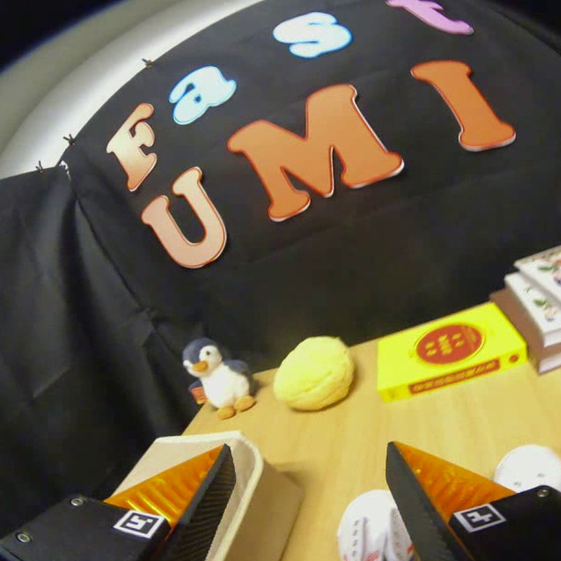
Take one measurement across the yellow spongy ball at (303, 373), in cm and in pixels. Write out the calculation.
Actual size ≈ 14.2 cm
Endpoints: (275, 373), (353, 373)
Apparent size = 353 − 275 = 78 px
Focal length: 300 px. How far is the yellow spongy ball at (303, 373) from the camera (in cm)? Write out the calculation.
Distance from the camera = focal length × actual size ÷ apparent size = 300 × 14.2 ÷ 78 = 54.6 cm
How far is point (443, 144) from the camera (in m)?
0.491
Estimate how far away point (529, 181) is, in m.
0.461
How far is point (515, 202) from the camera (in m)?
0.501
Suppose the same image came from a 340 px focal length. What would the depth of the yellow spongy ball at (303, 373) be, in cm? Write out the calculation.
Distance from the camera = focal length × actual size ÷ apparent size = 340 × 14.2 ÷ 78 = 61.9 cm
